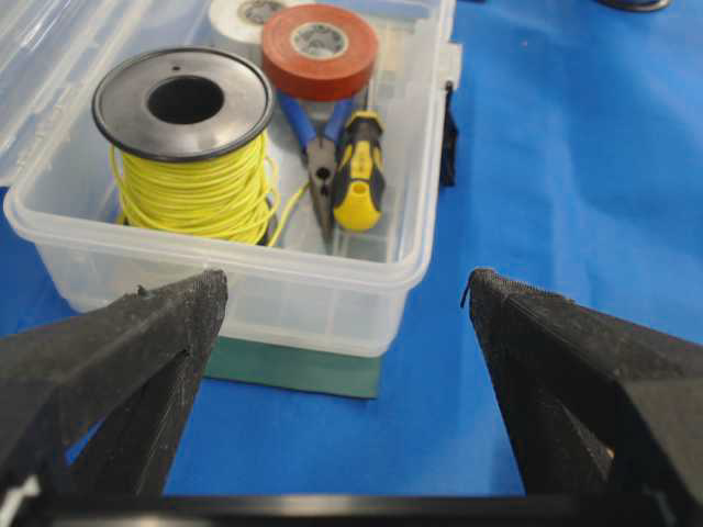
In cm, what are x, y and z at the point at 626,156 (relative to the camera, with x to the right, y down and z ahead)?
(18.8, -6.7, 45.5)

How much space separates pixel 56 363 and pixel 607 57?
1.711 feet

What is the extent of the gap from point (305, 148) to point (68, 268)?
164 mm

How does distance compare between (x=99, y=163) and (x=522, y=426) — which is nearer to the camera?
(x=522, y=426)

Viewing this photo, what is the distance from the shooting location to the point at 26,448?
8.9 cm

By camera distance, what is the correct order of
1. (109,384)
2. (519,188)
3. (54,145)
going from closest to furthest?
1. (109,384)
2. (54,145)
3. (519,188)

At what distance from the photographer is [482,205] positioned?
0.416 metres

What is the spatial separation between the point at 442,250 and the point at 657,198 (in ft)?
0.488

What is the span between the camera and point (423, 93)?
379 millimetres

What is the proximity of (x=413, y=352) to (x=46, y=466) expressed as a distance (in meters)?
0.269

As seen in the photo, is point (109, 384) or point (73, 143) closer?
point (109, 384)

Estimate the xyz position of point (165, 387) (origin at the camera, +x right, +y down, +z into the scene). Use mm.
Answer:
(-34, 25, 138)

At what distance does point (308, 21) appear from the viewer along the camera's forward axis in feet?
1.510

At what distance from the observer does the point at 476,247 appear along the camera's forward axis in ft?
1.293

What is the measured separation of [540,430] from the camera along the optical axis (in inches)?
5.12

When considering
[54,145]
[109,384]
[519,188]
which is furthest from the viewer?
[519,188]

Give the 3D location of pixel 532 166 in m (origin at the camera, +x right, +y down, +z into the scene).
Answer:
(0.122, -0.059, 0.442)

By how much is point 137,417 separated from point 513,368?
74 mm

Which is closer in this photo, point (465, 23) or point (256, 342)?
point (256, 342)

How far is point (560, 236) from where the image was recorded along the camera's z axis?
404 mm

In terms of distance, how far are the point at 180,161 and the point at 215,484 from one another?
138 millimetres

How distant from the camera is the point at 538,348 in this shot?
12.0 centimetres

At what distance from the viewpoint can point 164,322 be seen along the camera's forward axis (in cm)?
12.6
